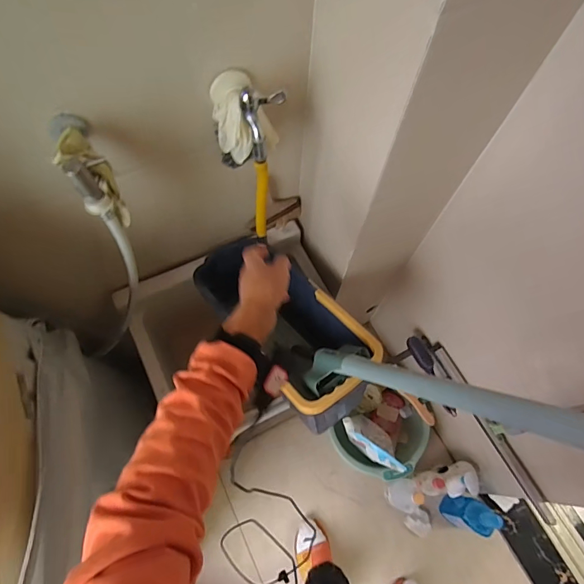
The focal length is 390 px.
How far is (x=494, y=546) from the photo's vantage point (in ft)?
3.786

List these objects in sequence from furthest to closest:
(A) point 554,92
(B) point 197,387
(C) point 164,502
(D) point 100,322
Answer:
(D) point 100,322
(A) point 554,92
(B) point 197,387
(C) point 164,502

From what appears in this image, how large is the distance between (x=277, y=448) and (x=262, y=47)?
42.85 inches

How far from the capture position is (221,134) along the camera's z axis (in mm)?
630

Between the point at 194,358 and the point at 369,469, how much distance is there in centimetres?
93.8

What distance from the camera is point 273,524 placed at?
3.711ft

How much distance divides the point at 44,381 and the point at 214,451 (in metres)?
0.420

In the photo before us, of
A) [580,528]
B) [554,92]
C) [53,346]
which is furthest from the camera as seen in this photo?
[580,528]

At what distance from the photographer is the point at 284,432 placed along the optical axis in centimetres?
122.4

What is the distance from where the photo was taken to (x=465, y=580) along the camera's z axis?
43.67 inches

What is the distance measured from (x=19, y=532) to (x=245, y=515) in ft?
2.789

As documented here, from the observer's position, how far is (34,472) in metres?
0.510

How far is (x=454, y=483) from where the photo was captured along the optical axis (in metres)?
1.078

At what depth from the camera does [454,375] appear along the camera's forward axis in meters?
1.020

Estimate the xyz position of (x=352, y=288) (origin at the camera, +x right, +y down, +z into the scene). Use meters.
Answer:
(0.197, -0.010, 1.267)

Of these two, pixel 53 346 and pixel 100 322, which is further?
pixel 100 322

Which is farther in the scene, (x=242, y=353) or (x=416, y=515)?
(x=416, y=515)

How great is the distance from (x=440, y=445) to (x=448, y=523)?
21.9 centimetres

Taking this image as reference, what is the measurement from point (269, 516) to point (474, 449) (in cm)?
63.7

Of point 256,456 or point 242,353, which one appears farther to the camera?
point 256,456

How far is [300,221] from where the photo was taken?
1.014 m

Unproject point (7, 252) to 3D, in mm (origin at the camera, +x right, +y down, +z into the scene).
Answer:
(-510, -71, 699)

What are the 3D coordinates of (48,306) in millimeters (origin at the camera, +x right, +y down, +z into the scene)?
(-512, 30, 821)
